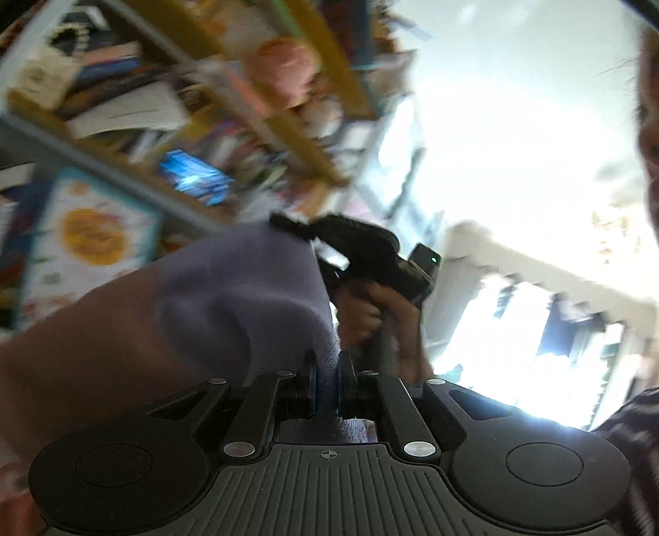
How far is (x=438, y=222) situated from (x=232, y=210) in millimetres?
2909

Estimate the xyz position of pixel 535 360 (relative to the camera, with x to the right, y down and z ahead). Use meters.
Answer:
(2.575, 0.944, 3.152)

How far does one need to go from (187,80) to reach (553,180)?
3.12 metres

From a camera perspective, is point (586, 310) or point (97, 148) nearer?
point (97, 148)

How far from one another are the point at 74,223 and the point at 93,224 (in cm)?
3.8

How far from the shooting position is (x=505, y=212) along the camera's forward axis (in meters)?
3.04

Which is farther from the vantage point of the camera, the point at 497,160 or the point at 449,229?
the point at 449,229

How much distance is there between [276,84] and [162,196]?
0.34m

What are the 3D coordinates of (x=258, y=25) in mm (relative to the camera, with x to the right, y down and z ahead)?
(-178, -638, 540)

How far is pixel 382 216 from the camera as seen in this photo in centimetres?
192.7

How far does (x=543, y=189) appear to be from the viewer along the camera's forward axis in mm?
2452

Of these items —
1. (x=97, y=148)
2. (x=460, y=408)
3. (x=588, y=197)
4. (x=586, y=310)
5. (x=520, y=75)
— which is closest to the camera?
(x=460, y=408)

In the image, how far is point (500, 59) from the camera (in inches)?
56.85

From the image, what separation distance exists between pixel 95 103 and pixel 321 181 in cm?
69.1

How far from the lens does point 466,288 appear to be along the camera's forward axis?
3.68 m

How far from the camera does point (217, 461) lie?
0.183 ft

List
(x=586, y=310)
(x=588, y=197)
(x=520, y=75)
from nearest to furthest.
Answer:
1. (x=520, y=75)
2. (x=588, y=197)
3. (x=586, y=310)

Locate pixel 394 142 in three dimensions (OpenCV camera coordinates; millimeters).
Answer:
(399, -878, 1734)

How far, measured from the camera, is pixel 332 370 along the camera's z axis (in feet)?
0.40

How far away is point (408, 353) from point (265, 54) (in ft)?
2.17

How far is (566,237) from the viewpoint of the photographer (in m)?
2.72

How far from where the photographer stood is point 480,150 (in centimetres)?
235.5
